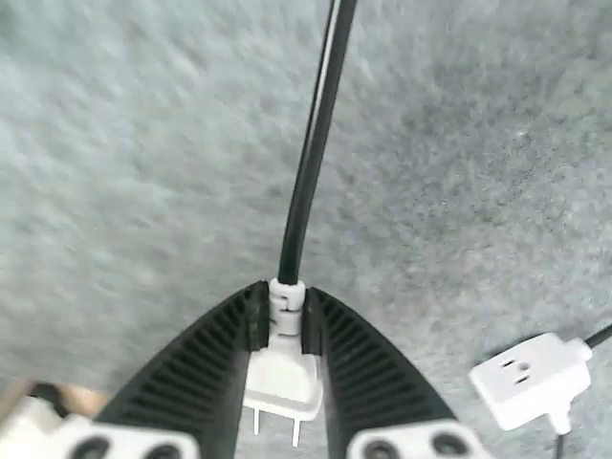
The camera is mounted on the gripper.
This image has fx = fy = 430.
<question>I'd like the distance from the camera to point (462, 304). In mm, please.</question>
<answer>223</answer>
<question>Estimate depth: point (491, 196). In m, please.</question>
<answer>0.20</answer>
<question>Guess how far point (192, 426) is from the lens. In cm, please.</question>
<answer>8</answer>
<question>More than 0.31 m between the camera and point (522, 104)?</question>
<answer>Nope.</answer>
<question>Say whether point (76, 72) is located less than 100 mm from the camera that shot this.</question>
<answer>Nope.</answer>
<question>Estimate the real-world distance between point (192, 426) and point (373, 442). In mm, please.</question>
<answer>33</answer>
